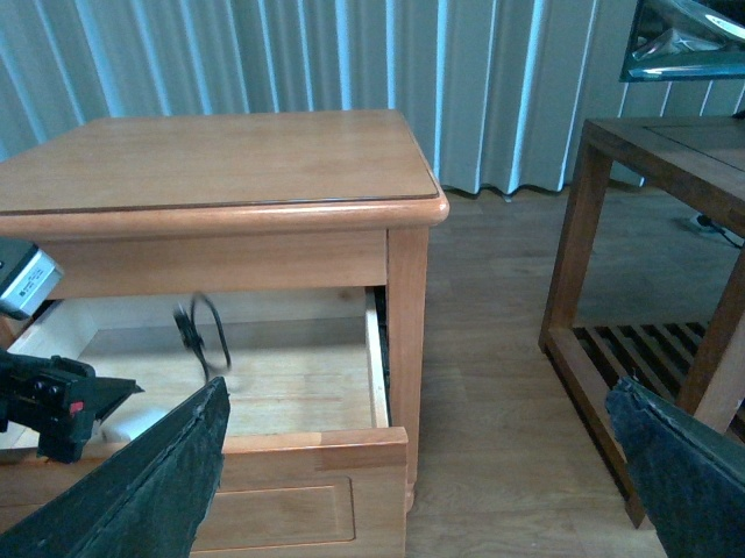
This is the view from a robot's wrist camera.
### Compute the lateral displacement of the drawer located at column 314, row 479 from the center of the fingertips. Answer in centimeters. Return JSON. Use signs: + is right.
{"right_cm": -4.7}

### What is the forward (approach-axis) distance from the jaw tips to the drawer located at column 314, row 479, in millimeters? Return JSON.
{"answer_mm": 124}

